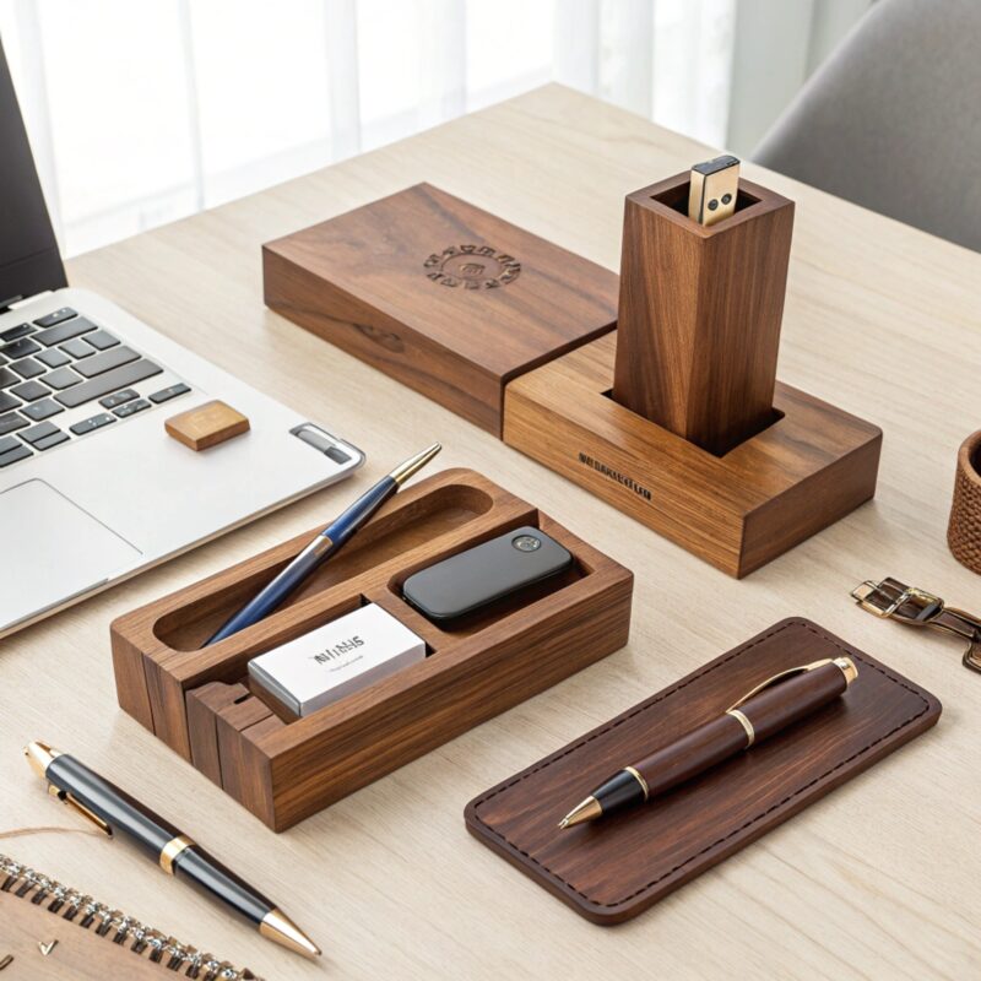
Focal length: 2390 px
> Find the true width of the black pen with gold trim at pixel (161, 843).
14 mm
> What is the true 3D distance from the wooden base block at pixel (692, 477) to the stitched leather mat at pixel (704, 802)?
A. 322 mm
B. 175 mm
B. 175 mm
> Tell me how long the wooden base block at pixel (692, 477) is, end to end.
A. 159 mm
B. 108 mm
A. 159 mm
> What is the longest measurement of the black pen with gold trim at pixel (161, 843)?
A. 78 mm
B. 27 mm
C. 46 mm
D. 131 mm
D. 131 mm
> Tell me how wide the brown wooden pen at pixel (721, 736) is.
15 mm
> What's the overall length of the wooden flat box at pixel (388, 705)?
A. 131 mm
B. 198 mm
B. 198 mm
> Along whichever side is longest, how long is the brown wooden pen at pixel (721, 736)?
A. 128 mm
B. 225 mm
A. 128 mm
